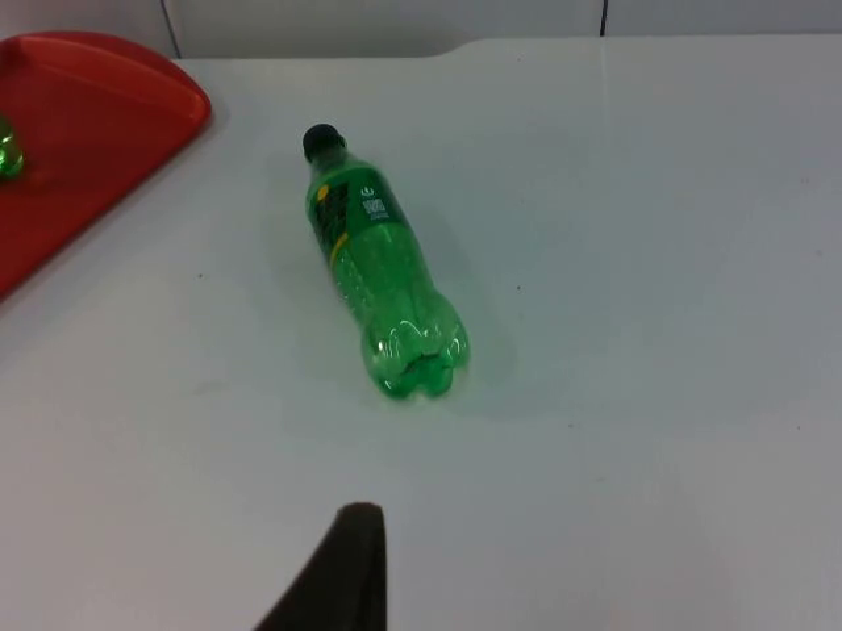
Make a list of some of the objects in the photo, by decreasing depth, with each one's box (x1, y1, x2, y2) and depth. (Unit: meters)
1. red tray: [0, 33, 212, 298]; 0.673 m
2. green plastic bottle: [303, 124, 470, 398]; 0.448 m

